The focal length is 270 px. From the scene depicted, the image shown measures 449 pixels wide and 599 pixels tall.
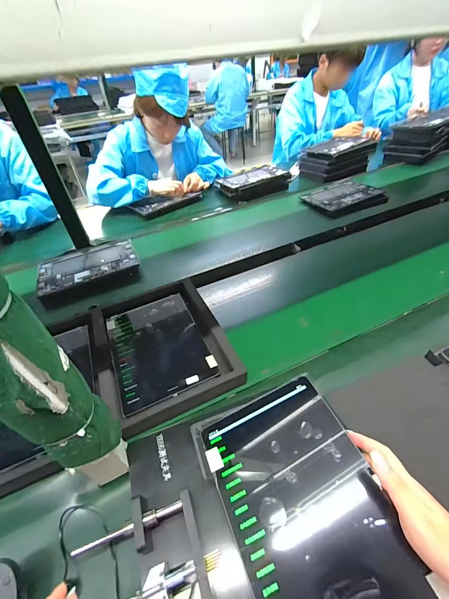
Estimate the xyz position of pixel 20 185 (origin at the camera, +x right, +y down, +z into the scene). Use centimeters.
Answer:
(-74.8, -41.8, 100.5)

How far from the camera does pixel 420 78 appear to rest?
1.518 m

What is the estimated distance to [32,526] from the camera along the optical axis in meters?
0.337

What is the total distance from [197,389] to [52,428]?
8.93 inches

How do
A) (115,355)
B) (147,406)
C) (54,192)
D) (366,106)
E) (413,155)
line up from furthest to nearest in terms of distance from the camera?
(366,106), (413,155), (54,192), (115,355), (147,406)

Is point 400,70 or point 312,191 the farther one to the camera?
point 400,70

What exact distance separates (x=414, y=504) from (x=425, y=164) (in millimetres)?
1410

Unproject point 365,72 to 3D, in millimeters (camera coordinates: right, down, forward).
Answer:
(1000, -1610, 1947)

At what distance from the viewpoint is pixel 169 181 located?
1033mm

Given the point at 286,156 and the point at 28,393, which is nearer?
the point at 28,393

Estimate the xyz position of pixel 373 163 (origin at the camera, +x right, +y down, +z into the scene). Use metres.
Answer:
(0.708, -0.650, 1.307)

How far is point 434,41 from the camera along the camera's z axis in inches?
54.18

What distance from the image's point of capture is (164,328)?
0.559 meters

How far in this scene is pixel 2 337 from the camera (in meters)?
0.184

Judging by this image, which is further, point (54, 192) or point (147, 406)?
point (54, 192)

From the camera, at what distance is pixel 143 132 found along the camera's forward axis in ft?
3.480

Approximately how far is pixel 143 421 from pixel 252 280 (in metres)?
0.408

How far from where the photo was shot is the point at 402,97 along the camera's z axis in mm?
1518

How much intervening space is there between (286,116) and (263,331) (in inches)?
53.82

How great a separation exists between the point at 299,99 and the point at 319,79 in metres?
0.127

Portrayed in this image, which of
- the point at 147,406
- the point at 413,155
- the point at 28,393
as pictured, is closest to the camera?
the point at 28,393

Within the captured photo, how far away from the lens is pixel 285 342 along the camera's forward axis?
0.511 meters

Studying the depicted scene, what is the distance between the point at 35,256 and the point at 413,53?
2097mm
